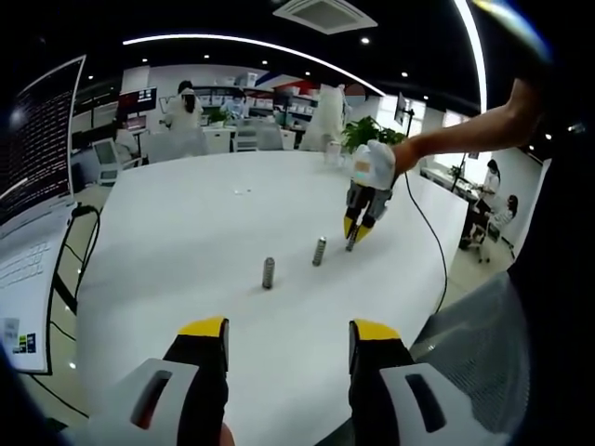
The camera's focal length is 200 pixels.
Check whether the distance from the camera to the point at column 288, row 217 is below 1100 mm.
=> Yes
camera distance: the point at column 369, row 298 less than the point at column 269, row 240?
=> Yes
The point at column 342, row 165 is how far from the camera (millimetres)? Reply in plain English.
=> From the viewpoint of this photo, the point at column 342, row 165 is 1177 mm away.
Find which of the point at column 372, row 218 and the point at column 437, row 160 lies farther from the camera. Reply in plain English.
=> Of the pair the point at column 372, row 218 and the point at column 437, row 160, the one farther out is the point at column 437, row 160.
What is the distance between the camera and the point at column 284, row 84 (millimetres)? Reply in plain English.
=> The range from the camera to the point at column 284, row 84 is 4857 mm.
